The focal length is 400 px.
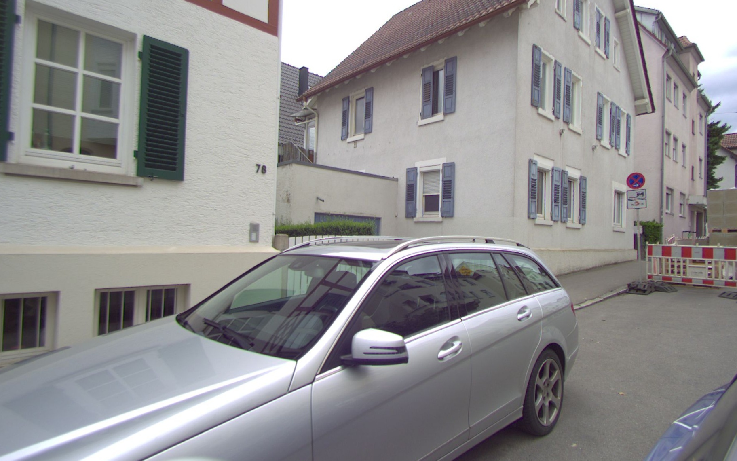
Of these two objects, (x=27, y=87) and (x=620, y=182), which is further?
(x=620, y=182)

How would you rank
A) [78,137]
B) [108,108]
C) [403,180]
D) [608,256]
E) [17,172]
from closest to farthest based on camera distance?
[17,172]
[78,137]
[108,108]
[403,180]
[608,256]

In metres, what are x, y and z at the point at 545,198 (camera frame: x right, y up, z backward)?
(5.10, 0.90, -11.62)

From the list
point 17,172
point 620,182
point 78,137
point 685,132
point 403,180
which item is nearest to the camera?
point 17,172

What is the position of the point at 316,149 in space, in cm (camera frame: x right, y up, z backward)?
(-217, 329, -1675)

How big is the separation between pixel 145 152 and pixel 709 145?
4033 cm

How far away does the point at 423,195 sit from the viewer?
1256 centimetres

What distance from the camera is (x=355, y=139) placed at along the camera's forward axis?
14.9 meters

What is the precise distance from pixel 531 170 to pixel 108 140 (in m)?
9.49

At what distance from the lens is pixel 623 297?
8873mm

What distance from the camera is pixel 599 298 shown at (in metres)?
8.66

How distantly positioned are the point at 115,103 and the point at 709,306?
1040 centimetres

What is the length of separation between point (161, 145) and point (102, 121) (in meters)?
0.74

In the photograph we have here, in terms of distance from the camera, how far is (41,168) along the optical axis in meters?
3.91

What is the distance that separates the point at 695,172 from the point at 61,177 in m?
30.9

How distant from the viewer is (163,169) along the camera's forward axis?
465cm

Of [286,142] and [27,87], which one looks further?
[286,142]

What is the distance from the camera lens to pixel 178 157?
4722 mm

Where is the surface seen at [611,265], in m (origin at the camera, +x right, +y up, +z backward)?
(8.37, -1.14, -13.94)

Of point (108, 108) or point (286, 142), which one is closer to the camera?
point (108, 108)

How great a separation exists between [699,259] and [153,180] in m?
13.2

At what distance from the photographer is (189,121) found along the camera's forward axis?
4.89m

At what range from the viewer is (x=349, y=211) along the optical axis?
1180cm
